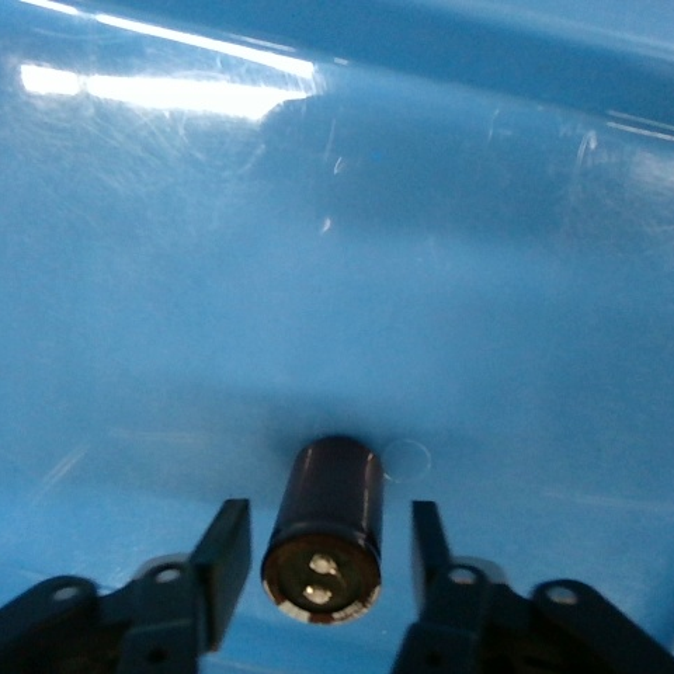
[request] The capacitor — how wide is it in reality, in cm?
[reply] 3 centimeters
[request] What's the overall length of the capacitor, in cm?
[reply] 5 centimeters
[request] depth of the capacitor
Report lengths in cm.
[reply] 13 centimeters
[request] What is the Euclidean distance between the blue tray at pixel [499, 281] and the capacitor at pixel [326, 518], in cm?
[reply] 8 centimeters
